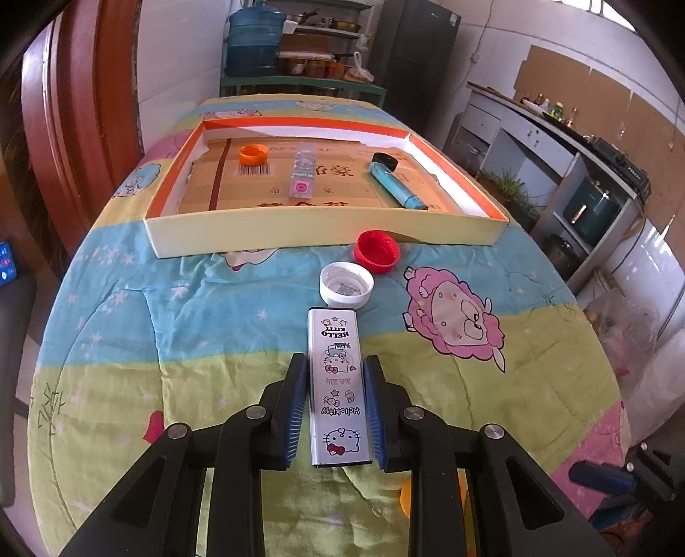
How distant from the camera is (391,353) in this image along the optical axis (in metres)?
0.140

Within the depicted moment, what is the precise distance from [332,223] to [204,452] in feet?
0.478

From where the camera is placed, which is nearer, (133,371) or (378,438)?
(378,438)

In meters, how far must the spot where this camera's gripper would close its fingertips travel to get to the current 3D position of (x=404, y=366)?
0.037

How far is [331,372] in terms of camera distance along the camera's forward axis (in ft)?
0.379

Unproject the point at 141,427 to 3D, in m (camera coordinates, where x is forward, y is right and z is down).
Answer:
(0.086, -0.092, 0.062)

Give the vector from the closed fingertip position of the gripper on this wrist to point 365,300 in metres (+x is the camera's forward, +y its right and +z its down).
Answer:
(0.018, 0.016, -0.031)

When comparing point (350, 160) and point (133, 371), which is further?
point (350, 160)

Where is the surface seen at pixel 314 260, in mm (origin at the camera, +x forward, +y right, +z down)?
(170, -15, -21)

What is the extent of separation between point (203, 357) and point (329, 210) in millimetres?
112

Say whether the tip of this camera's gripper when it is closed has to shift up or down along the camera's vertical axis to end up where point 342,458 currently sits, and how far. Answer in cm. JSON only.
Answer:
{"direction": "down", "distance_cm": 3.2}

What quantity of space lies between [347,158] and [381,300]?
0.675 feet

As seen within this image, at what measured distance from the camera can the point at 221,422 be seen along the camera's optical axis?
100mm

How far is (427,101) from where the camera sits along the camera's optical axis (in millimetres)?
1863

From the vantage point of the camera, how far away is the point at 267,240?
6.49 inches

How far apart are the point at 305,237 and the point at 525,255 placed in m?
0.246

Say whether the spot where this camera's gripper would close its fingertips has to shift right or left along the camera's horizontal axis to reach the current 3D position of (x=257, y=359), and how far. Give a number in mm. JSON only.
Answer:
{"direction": "left", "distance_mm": 39}

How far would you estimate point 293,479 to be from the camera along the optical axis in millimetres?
92

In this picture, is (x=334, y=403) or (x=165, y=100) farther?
(x=165, y=100)

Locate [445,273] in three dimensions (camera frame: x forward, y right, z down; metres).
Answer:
(0.188, 0.081, -0.015)

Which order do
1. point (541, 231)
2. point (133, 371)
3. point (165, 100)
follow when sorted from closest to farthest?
point (133, 371) < point (165, 100) < point (541, 231)

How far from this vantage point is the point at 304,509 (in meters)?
0.083

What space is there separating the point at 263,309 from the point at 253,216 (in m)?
0.056

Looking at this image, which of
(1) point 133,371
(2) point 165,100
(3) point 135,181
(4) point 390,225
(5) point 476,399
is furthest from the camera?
(2) point 165,100

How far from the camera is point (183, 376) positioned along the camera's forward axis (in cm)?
10.8

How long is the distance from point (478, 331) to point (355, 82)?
1373mm

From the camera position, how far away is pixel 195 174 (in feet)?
0.698
